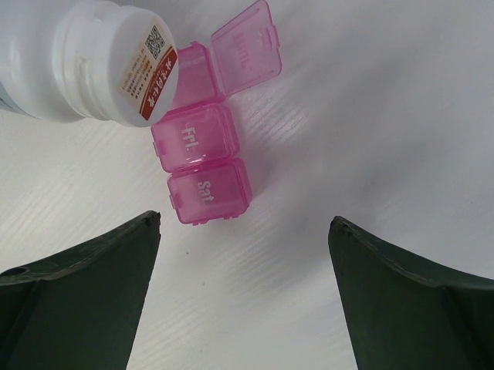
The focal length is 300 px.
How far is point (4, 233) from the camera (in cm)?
21.3
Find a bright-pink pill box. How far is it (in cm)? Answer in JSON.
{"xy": [202, 173], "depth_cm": 15.0}
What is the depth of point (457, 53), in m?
0.137
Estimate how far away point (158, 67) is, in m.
0.107
